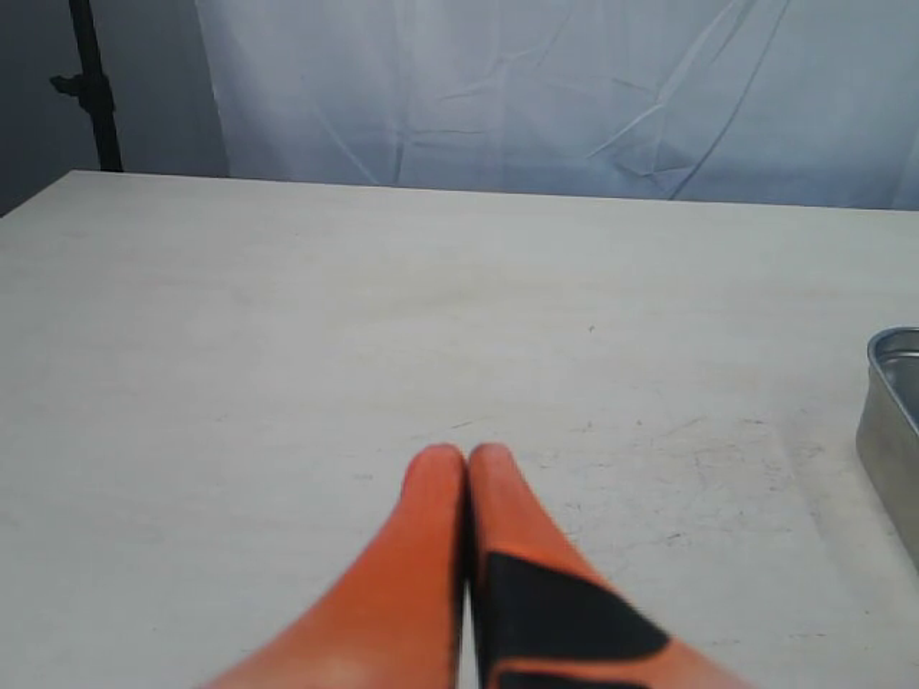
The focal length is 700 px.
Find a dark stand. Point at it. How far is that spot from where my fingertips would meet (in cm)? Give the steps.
Where the fingertips would meet: at (466, 500), depth ~ 12.0 cm
Dark stand: at (88, 85), depth ~ 71.3 cm
Forward = object depth - fingertip depth = 71.3 - 12.0 = 59.3 cm
Right of the fingertips ~ -37.0 cm
Down from the fingertips ~ -25.9 cm
Total distance = sqrt(forward**2 + right**2 + down**2) = sqrt(59.3**2 + (-37.0)**2 + (-25.9)**2) = 74.5 cm
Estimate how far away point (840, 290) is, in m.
0.540
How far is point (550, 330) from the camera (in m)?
0.481
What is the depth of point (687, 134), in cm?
70.0
